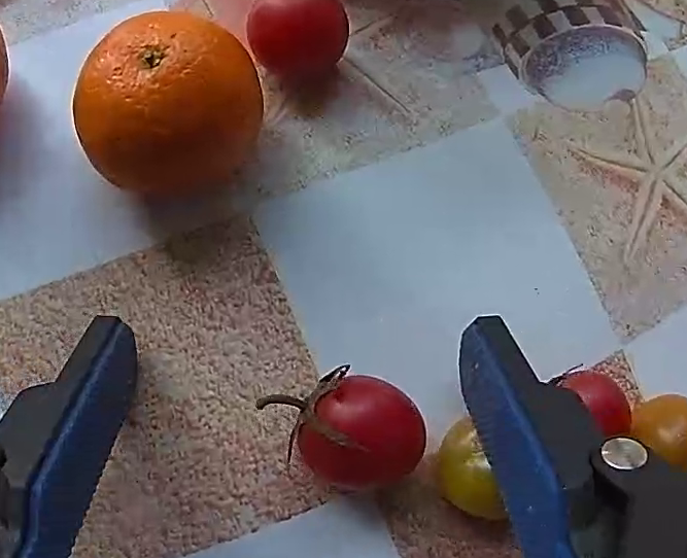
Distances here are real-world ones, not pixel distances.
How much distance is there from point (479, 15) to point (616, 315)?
86 mm

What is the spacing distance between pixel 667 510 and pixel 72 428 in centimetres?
8.3

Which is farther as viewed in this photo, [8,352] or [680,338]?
[680,338]

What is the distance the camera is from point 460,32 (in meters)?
0.15

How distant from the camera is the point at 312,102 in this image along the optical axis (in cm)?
14.4

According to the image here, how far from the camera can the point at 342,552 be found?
12.2cm

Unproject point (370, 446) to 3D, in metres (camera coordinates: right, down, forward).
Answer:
(0.005, 0.031, 0.113)

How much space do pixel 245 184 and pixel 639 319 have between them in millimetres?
98

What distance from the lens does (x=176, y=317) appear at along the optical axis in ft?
0.42

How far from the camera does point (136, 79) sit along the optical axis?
0.11 meters

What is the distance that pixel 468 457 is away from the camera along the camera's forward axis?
11.9 cm

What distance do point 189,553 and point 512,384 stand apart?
0.233ft

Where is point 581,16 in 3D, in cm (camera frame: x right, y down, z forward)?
(7.0, -7.2, 16.2)

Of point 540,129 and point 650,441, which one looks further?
point 540,129

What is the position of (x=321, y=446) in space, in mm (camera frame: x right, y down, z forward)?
(-4, 31, 115)

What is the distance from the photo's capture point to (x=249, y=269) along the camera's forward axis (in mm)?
133

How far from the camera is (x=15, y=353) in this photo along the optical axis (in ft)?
0.40

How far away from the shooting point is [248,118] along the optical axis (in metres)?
0.12

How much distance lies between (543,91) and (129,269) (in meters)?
0.11
